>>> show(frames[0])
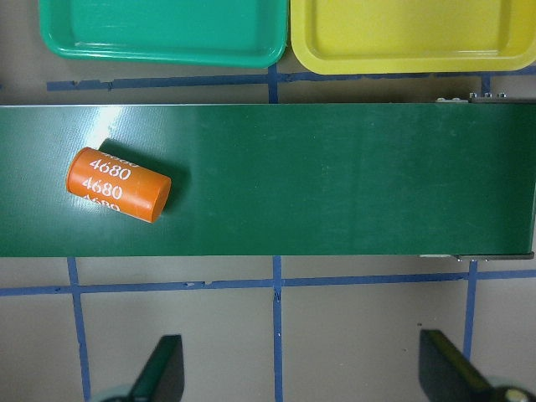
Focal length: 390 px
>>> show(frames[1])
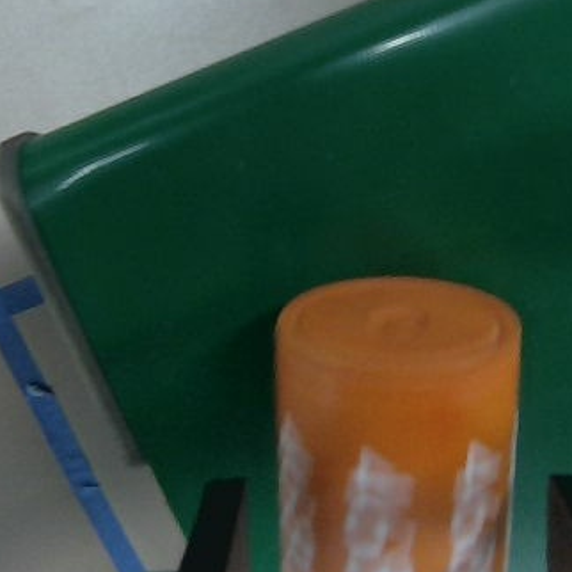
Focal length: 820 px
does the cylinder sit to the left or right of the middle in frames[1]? Right.
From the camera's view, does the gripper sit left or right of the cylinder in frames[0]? Right.
